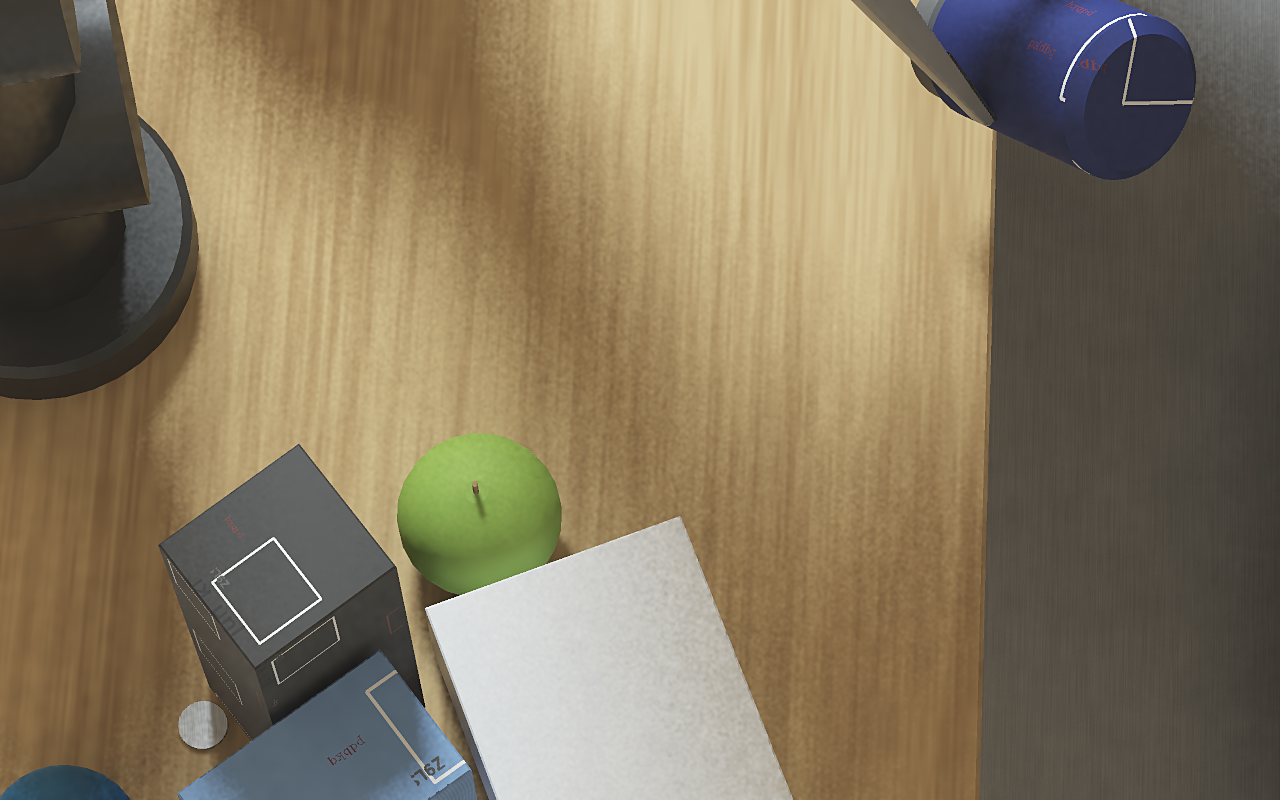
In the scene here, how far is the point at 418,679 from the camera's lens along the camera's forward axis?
1955 mm

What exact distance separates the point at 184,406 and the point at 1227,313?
1.051 meters

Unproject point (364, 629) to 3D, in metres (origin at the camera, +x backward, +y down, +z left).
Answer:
(-1.847, 0.091, 0.109)

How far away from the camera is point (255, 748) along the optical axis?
1848 millimetres

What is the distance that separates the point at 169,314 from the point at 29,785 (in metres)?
0.230

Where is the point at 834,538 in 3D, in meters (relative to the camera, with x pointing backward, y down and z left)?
(-2.021, 0.060, -0.084)

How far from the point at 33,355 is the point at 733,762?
357 millimetres

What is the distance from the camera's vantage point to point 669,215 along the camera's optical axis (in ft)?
6.798

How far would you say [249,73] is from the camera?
2.097 metres

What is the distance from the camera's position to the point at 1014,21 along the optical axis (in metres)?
1.952

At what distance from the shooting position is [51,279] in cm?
199.3

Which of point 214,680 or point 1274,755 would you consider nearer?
point 214,680

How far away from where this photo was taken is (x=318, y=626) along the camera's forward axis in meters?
1.804

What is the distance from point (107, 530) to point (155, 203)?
144 millimetres

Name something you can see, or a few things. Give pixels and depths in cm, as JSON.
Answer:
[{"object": "jar", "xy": [1071, 76], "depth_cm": 191.7}]

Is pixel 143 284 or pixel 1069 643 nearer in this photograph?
pixel 143 284

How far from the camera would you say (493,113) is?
6.855 feet

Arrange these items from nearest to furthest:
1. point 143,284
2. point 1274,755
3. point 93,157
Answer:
1. point 93,157
2. point 143,284
3. point 1274,755
